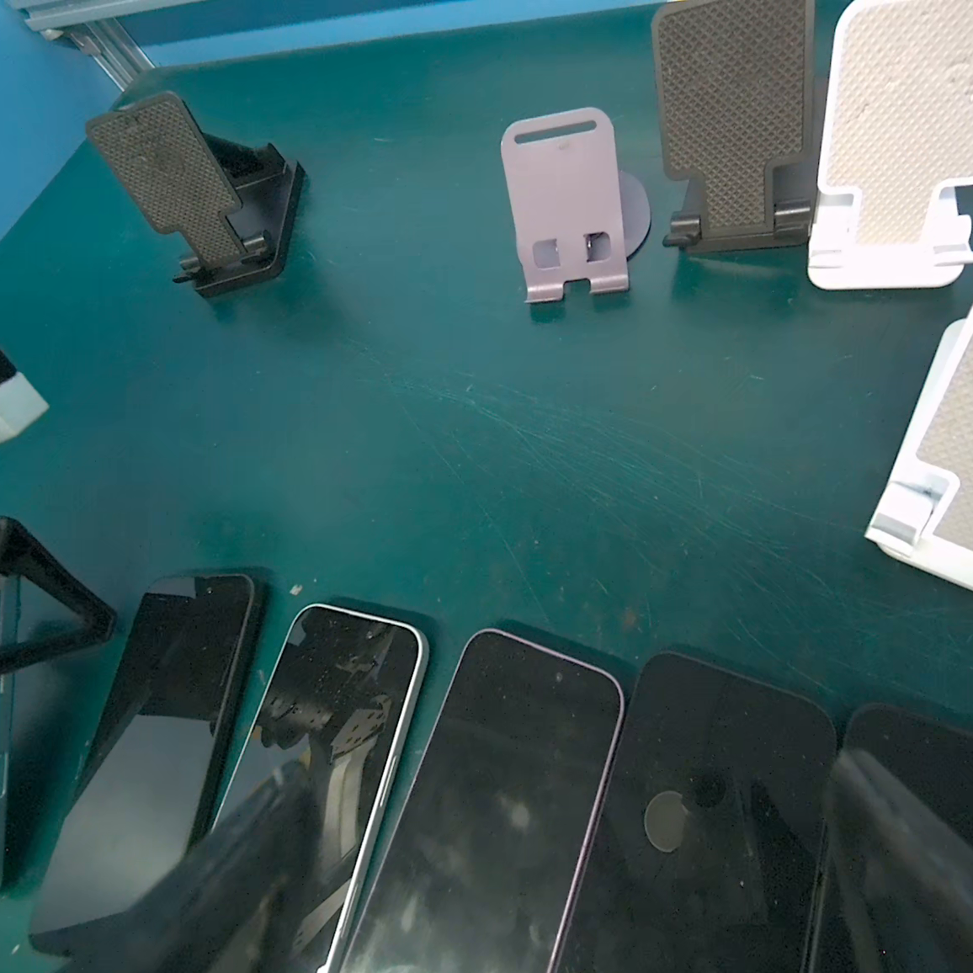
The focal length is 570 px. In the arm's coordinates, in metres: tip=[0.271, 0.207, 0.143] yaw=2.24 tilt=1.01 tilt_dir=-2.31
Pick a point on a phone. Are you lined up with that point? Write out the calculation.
Phone: at (464, 920)
Spot straight below the gripper: (646, 802)
Offset right in the picture ≈ -0.068 m
Offset up in the picture ≈ -0.034 m
Picture right, in the arm's axes = (cos(yaw), sin(yaw)) = (cos(2.24), sin(2.24)) = (-0.620, 0.784)
Picture up, in the arm's axes = (-sin(yaw), cos(yaw)) = (-0.784, -0.620)
Move = offset right × picture right + offset up × picture up = -0.068 × (-0.620, 0.784) + (-0.034) × (-0.784, -0.620) = (0.069, -0.032) m
Target = tip + move = (0.271, 0.207) + (0.069, -0.032) = (0.340, 0.175) m
Length of the move = √(0.069² + (-0.032)²) = 0.076 m
Lined up (within 0.02 m)? 0.076 ≥ 0.02, so no
